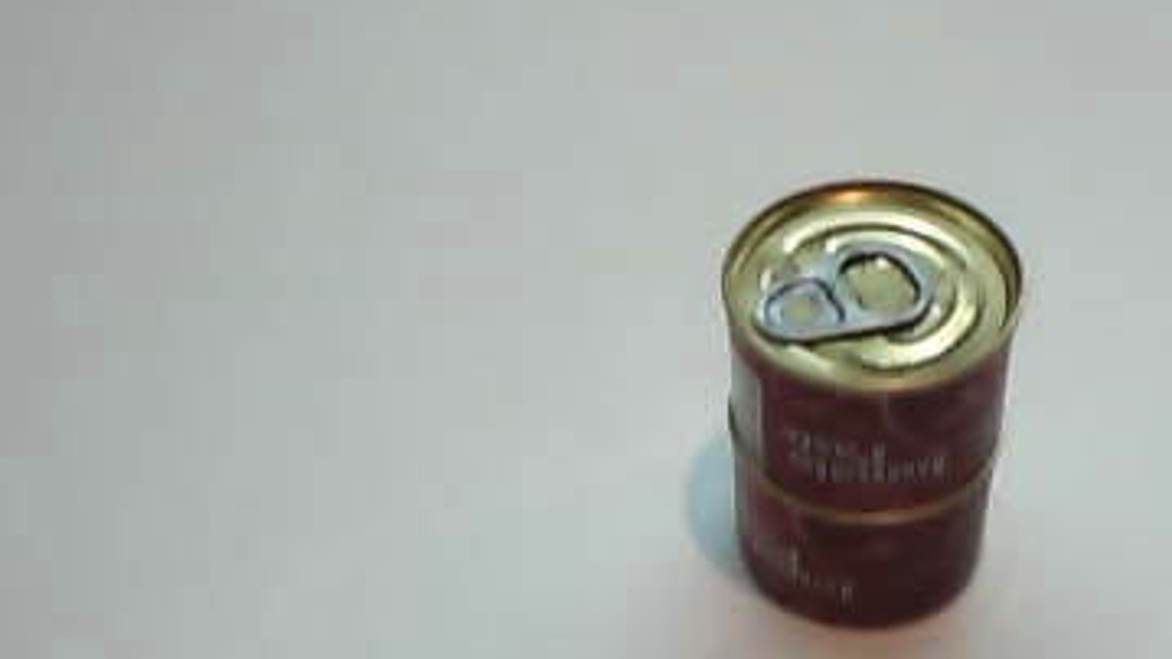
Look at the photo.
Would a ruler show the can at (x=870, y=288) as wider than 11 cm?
nope

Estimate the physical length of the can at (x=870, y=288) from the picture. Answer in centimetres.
approximately 8.8 cm

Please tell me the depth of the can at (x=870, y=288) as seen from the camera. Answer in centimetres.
approximately 26.2 cm

